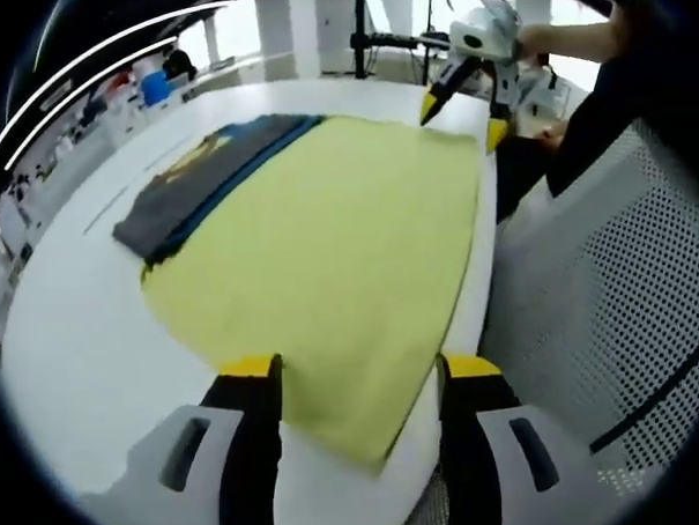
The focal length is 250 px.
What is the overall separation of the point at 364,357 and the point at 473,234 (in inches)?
5.29

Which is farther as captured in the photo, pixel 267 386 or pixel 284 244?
pixel 284 244

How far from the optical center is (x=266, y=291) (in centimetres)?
16.9

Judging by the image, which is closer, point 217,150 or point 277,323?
point 277,323

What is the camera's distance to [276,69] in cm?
288.4

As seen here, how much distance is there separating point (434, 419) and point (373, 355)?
0.054 meters

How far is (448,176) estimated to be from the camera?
24.0 centimetres

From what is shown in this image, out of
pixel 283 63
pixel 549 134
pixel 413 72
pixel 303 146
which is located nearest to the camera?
pixel 303 146

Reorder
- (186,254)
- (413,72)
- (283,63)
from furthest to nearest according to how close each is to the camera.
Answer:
(283,63)
(413,72)
(186,254)

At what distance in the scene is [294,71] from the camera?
2912 millimetres

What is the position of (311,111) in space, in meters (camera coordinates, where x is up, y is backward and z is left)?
(0.273, -0.382, 0.072)

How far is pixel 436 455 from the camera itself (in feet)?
0.321

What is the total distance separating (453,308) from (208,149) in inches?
15.40

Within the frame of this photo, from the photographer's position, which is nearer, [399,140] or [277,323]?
[277,323]

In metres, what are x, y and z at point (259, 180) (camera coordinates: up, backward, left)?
(0.090, -0.250, 0.101)

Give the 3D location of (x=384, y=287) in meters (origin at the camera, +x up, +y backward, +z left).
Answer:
(-0.017, -0.166, -0.024)

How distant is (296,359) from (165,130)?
76.5 centimetres

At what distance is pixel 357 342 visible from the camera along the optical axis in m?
0.143

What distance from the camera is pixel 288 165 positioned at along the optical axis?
0.264m

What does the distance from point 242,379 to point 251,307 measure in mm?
89

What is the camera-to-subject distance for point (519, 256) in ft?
0.537

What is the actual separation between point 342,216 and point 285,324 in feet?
0.349

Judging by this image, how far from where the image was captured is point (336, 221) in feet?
0.689
